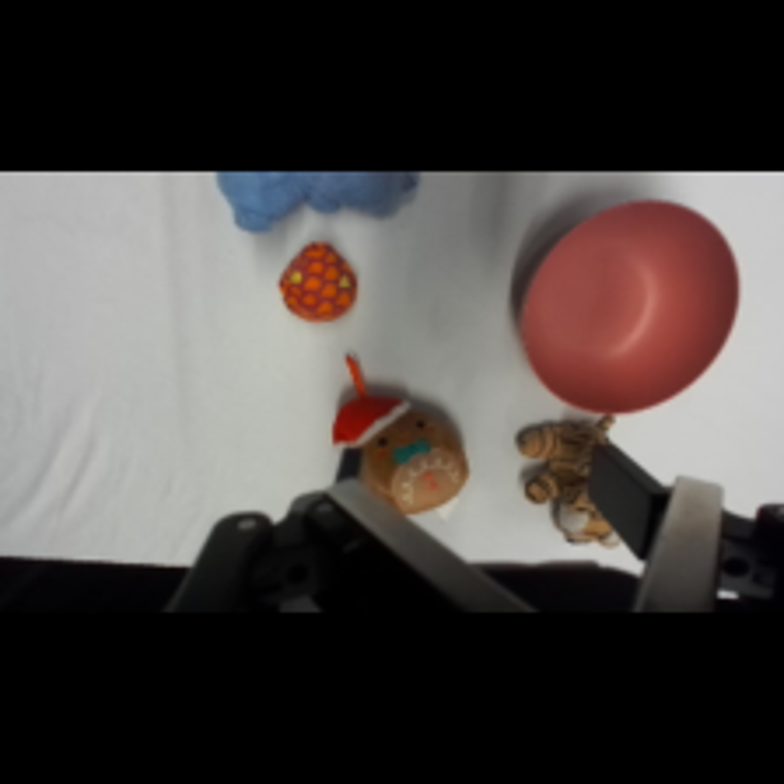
the toy seen at (320, 285) depth from viewpoint:
35 centimetres
the toy seen at (320, 285) width:
6 centimetres
